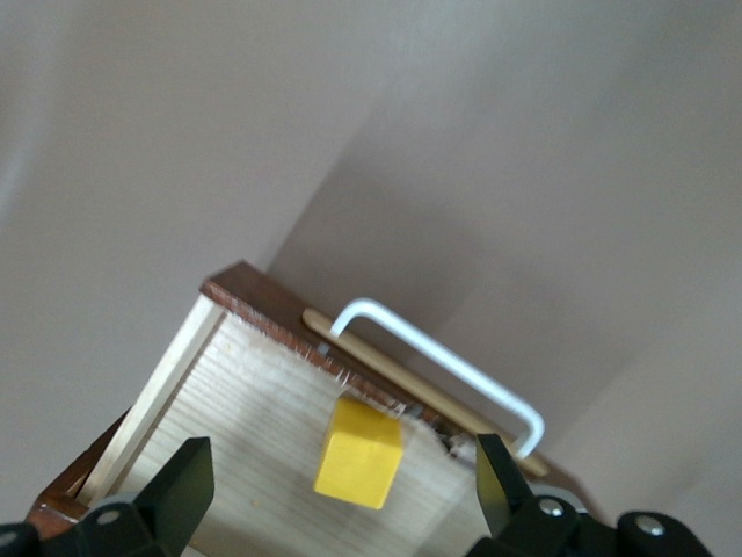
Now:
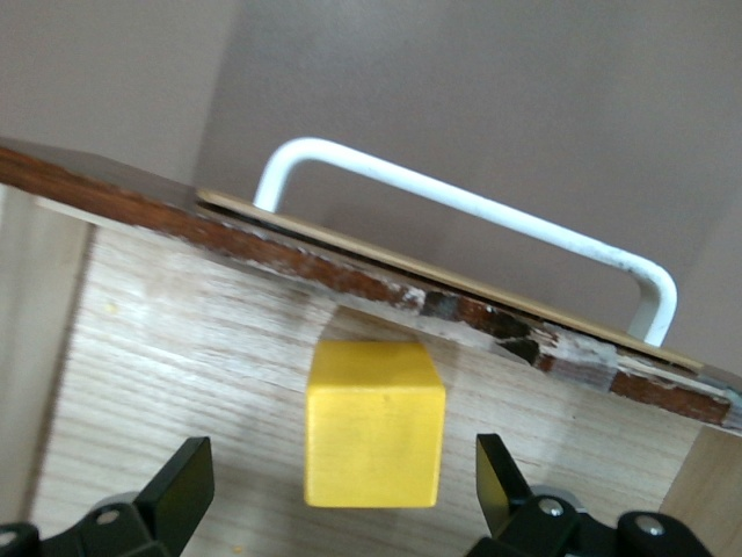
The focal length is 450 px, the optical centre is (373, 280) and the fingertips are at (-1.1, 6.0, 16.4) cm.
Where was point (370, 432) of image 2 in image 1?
[357, 462]
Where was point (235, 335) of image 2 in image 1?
[293, 382]
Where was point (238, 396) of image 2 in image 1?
[283, 415]
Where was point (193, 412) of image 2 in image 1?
[254, 417]
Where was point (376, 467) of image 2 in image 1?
[355, 480]
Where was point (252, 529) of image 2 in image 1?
[266, 494]
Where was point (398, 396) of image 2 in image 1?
[377, 447]
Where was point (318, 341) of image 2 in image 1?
[339, 398]
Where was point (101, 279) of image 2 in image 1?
[227, 330]
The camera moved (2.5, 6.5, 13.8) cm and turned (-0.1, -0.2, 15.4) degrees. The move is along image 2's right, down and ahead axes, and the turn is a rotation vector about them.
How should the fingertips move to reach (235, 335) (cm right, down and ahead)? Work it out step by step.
In image 1: (293, 382)
Lens distortion: small
Corrected for the turn = (293, 382) rotated by (0.1, 0.2, -15.4) degrees = (324, 398)
Shift in x = 324 - 235 = 89 px
Pixels from centre = 324 - 373 = -49 px
Depth = (focal length × move right - pixels from centre × move ahead) / shift = (450 × 2.5 - (-49) × 13.8) / 89 = (1125 - (-676.2)) / 89 = 1801.2 / 89 = 20.2 cm
Right of the camera = (x - centre x) × depth / focal length = (235 - 373) × 20.2 / 450 = -6.2 cm
Down from the camera = (y - centre y) × depth / focal length = (335 - 280) × 20.2 / 450 = 2.5 cm
From the fingertips = (right, down, depth) - fingertips = (-6.2, 2.5, 20.2) - (-1.1, 6.0, 16.4) = (-5.1, -3.5, 3.8) cm
If I closed now, would that point be between the fingertips? no
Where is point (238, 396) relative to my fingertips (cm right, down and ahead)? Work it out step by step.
In image 1: (283, 415)
Lens distortion: small
Corrected for the turn = (283, 415) rotated by (0.1, 0.2, -15.4) degrees = (324, 433)
Shift in x = 324 - 238 = 86 px
Pixels from centre = 324 - 373 = -49 px
Depth = (focal length × move right - pixels from centre × move ahead) / shift = (450 × 2.5 - (-49) × 13.8) / 86 = (1125 - (-676.2)) / 86 = 1801.2 / 86 = 20.9 cm
Right of the camera = (x - centre x) × depth / focal length = (238 - 373) × 20.9 / 450 = -6.3 cm
Down from the camera = (y - centre y) × depth / focal length = (396 - 280) × 20.9 / 450 = 5.4 cm
From the fingertips = (right, down, depth) - fingertips = (-6.3, 5.4, 20.9) - (-1.1, 6.0, 16.4) = (-5.2, -0.6, 4.5) cm
If I closed now, would that point be between the fingertips? no
